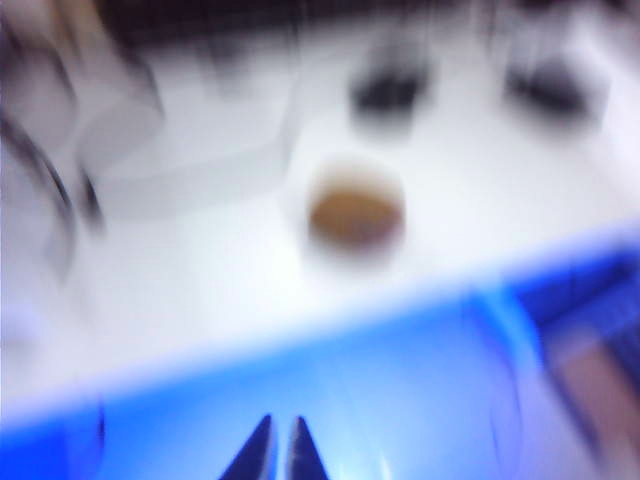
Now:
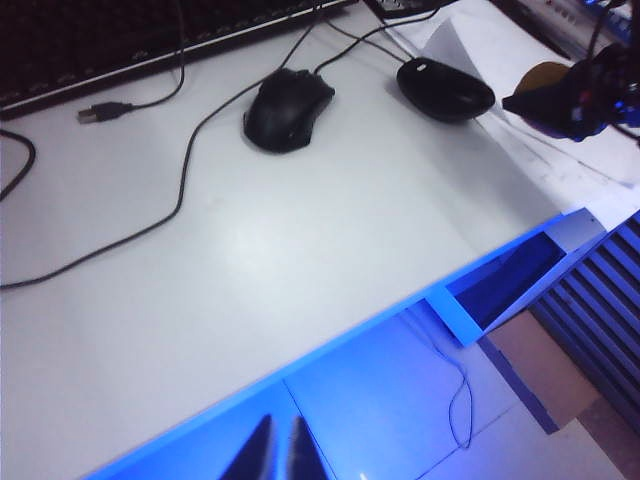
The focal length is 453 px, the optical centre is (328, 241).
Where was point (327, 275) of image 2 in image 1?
[416, 226]
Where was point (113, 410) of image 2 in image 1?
[201, 311]
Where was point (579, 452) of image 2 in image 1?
out of view
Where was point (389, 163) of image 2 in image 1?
[490, 130]
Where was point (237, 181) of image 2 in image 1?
[336, 125]
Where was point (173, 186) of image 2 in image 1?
[275, 120]
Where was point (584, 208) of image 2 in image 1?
out of view
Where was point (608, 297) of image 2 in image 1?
out of view
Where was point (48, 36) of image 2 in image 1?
out of view
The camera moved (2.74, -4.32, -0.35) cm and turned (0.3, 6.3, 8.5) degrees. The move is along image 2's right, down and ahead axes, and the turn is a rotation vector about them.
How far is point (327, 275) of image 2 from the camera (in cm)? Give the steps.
In image 1: (416, 226)
Lens distortion: small
With the camera's turn undone = (416, 226) rotated by (-0.3, -6.3, -8.5) degrees = (362, 220)
Parallax in y = 220 - 275 = -55 px
Pixels from centre = 220 - 241 = -21 px
Depth = (focal length * move down - pixels from centre * move ahead) / parallax = (453 * (-4.32) - (-21) * (-0.35)) / (-55) = (-1956.96 - 7.35) / (-55) = -1964.31 / (-55) = 35.7 cm
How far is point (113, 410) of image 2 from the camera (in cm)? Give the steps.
In image 1: (201, 311)
Lens distortion: small
With the camera's turn undone = (201, 311) rotated by (-0.3, -6.3, -8.5) degrees = (158, 339)
Parallax in y = 339 - 410 = -71 px
Pixels from centre = 339 - 241 = 98 px
Depth = (focal length * move down - pixels from centre * move ahead) / parallax = (453 * (-4.32) - 98 * (-0.35)) / (-71) = (-1956.96 - (-34.3)) / (-71) = -1922.66 / (-71) = 27.1 cm
